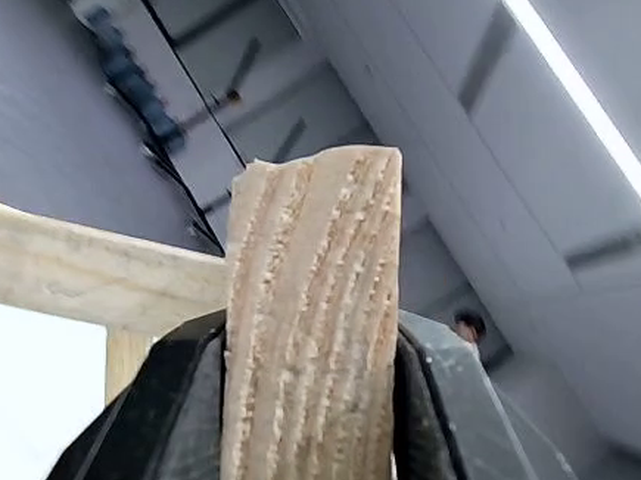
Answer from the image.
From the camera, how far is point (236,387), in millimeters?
72 millimeters
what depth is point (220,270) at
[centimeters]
10.2 centimeters
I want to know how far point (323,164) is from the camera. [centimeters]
8.3 centimeters
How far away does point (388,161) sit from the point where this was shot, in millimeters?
83 millimeters
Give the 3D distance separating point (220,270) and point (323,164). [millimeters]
37 millimeters
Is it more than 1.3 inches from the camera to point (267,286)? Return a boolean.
true
